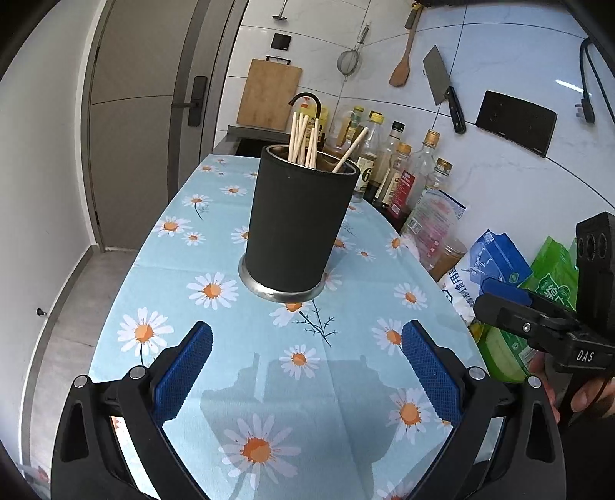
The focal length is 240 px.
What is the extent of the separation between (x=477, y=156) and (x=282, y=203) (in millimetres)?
402

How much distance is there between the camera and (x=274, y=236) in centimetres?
24.1

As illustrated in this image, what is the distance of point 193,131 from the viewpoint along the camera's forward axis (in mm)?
1026

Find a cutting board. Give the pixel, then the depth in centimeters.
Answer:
[269, 94], 96.5 centimeters

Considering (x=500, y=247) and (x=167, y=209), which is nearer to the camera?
(x=500, y=247)

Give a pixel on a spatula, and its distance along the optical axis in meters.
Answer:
[401,65], 0.526 meters

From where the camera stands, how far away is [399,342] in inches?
10.68

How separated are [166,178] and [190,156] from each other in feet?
0.677

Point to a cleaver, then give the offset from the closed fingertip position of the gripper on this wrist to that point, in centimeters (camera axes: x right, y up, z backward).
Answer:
(442, 87), offset (31.6, 43.8, -25.7)

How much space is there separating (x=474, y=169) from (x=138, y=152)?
150.9cm

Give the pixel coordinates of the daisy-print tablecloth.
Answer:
(230, 365)

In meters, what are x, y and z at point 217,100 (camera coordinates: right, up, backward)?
(-0.465, 0.795, -0.949)

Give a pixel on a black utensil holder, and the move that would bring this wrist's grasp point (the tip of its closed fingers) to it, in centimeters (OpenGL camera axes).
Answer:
[297,223], offset (-1.1, 6.8, -9.7)

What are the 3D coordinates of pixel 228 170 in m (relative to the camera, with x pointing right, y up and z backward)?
(-0.220, 0.237, -0.593)

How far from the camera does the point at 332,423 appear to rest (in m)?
0.175

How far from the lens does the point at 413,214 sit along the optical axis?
0.421 meters

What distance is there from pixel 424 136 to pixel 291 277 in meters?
0.501

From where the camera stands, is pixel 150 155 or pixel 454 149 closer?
pixel 454 149

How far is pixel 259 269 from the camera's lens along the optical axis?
0.273 metres

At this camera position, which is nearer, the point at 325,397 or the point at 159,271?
the point at 325,397

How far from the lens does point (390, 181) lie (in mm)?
545

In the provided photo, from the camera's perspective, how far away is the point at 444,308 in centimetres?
31.6
